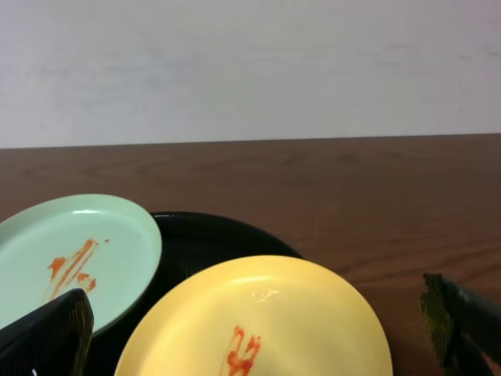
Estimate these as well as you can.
tool tip to the yellow plate at pixel column 251, row 324, distance please
A. 71 cm
B. 36 cm
C. 9 cm
D. 19 cm

D

